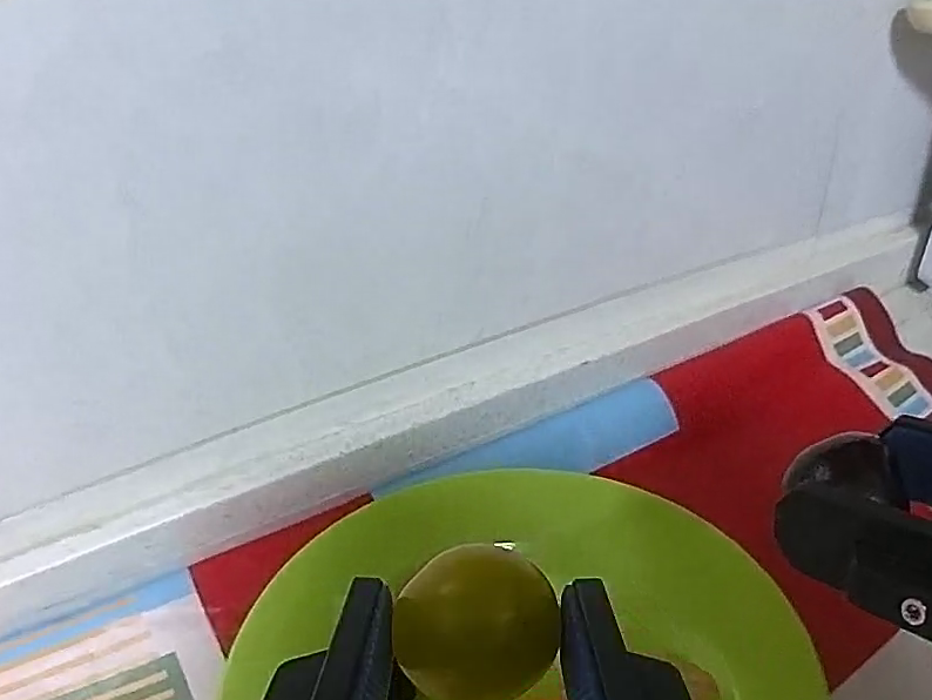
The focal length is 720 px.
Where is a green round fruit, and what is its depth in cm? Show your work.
Position in the image: (480, 617)
Opposite edges: (417, 686), (537, 566)
Size in the image = √((537 − 417)² + (686 − 566)²) = 170 px
True size ≈ 2.7 cm
Depth = focal length × true size ÷ size in the image = 720 × 2.7 ÷ 170 = 11.4 cm
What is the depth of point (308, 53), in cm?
20.2
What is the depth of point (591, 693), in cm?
8.7
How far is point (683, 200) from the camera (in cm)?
32.8
